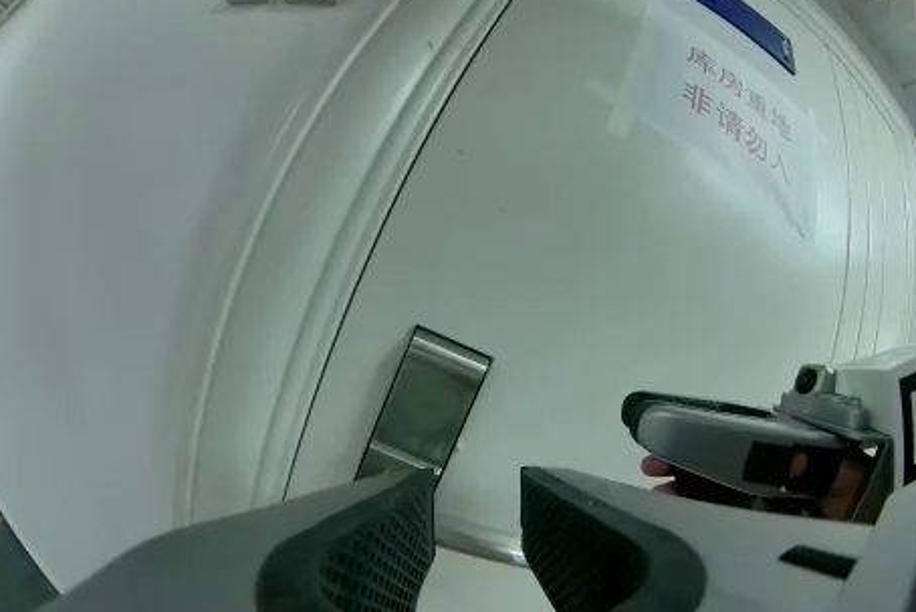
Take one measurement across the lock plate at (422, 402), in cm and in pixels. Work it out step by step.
True size ≈ 6.7 cm
Edges: (385, 400), (461, 430)
Apparent size = sqrt((461 - 385)^2 + (430 - 400)^2) = 82 px
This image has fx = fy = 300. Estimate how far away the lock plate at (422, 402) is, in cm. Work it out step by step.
Depth = focal length * true size / apparent size = 300 * 6.7 / 82 = 24.5 cm
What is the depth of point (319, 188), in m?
0.23
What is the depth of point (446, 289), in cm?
25.1
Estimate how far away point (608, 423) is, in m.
0.26
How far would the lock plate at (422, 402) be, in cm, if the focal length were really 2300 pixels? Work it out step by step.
Depth = focal length * true size / apparent size = 2300 * 6.7 / 82 = 187.9 cm
